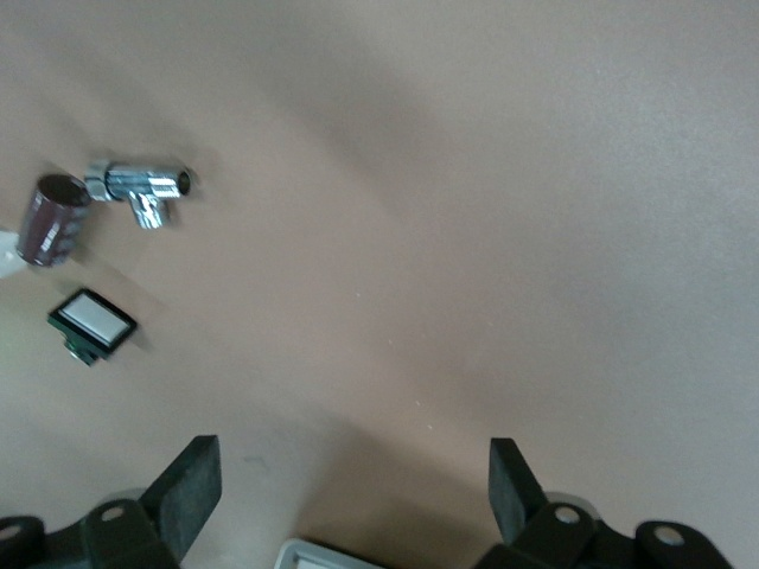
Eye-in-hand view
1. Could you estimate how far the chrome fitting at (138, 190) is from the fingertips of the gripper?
0.211 m
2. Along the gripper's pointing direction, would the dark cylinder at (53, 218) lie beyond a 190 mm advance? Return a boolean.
false
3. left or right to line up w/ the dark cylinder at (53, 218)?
left
